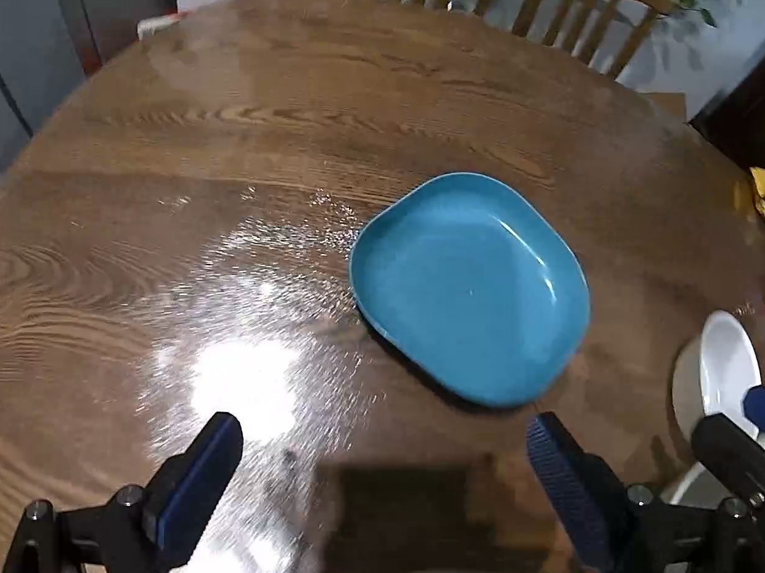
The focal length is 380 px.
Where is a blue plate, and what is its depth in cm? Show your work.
Position in the image: (470, 288)
Edge pixels: (386, 209), (565, 366)
Size in pixels = sqrt((565 - 386)^2 + (366 - 209)^2) = 238 px
True size ≈ 13.4 cm
Depth = focal length * true size / size in pixels = 380 * 13.4 / 238 = 21.4 cm
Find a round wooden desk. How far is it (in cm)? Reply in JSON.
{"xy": [264, 113], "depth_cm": 24.5}
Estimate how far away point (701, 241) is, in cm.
30.8
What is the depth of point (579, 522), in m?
0.074
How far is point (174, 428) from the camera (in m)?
0.166
